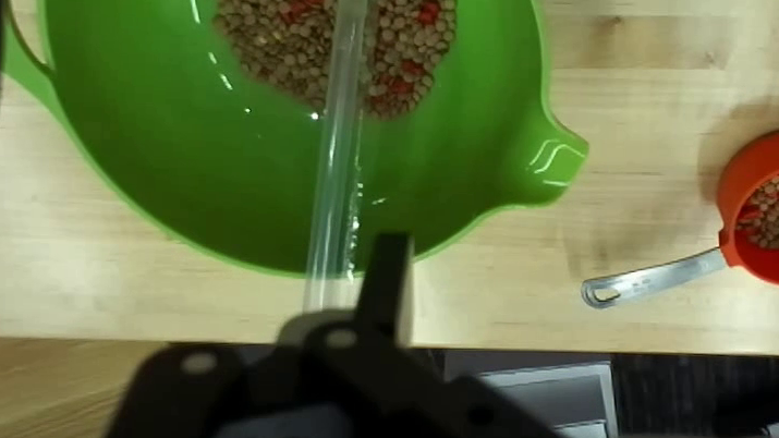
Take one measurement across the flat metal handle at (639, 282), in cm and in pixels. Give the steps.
Physical span: about 7.6 cm
Edges: (581, 298), (725, 260)
Span in the image = sqrt((725 - 581)^2 + (298 - 260)^2) = 149 px
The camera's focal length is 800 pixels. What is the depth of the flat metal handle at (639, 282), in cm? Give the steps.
Distance from the camera = focal length * physical span / span in the image = 800 * 7.6 / 149 = 40.8 cm
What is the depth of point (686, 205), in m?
0.418
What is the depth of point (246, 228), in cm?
34.5
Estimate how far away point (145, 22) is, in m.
0.342
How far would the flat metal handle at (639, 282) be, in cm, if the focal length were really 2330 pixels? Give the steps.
Distance from the camera = focal length * physical span / span in the image = 2330 * 7.6 / 149 = 118.8 cm
